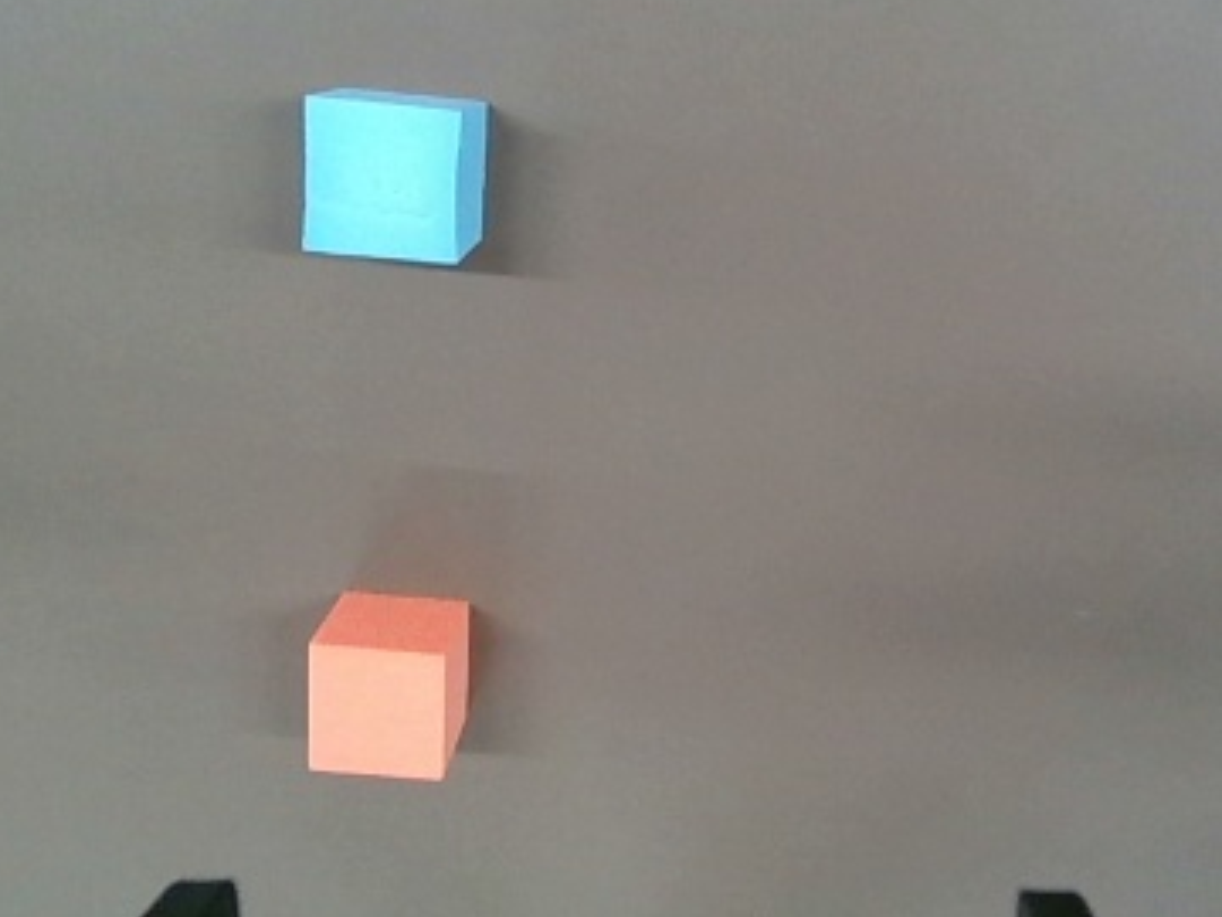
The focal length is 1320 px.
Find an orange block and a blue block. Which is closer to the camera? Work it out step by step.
Orange block: at (392, 657), depth ≈ 56.9 cm
Blue block: at (392, 161), depth ≈ 50.4 cm
Comparison: 50.4 < 56.9
Closer to the camera: blue block
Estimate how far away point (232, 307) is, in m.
0.584
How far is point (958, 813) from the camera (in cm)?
66.5
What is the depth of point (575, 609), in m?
0.629
